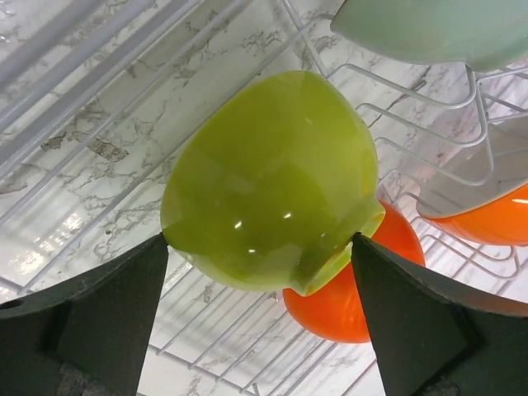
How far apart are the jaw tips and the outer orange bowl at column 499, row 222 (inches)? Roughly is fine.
around 6 in

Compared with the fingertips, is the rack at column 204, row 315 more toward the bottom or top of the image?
bottom

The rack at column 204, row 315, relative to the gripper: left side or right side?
left

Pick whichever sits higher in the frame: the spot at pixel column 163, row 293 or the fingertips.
the fingertips

